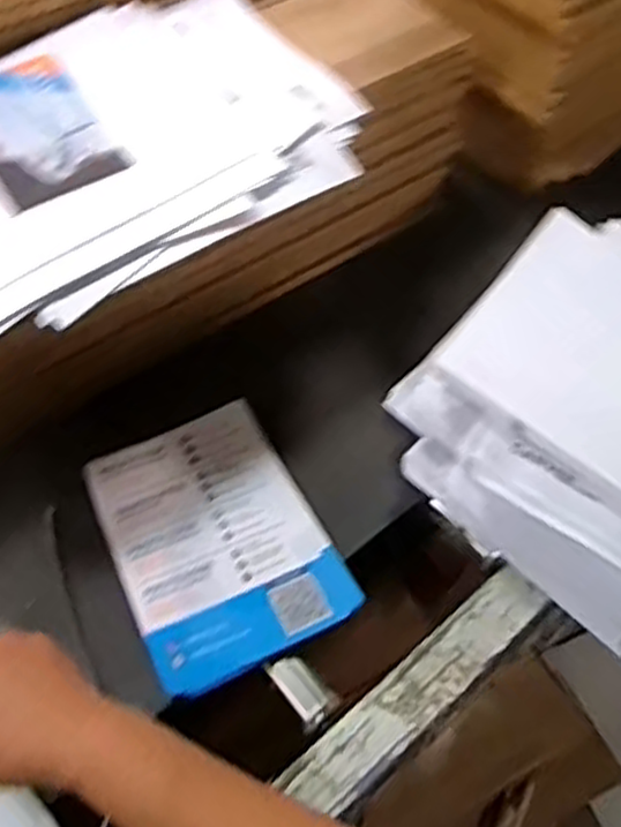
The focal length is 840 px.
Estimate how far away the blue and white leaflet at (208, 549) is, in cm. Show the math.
Endpoints: (160, 434), (272, 657)
True size ≈ 20.2 cm
Size in the image = √((272 − 160)² + (657 − 434)²) = 250 px
Distance = focal length × true size ÷ size in the image = 840 × 20.2 ÷ 250 = 67.9 cm
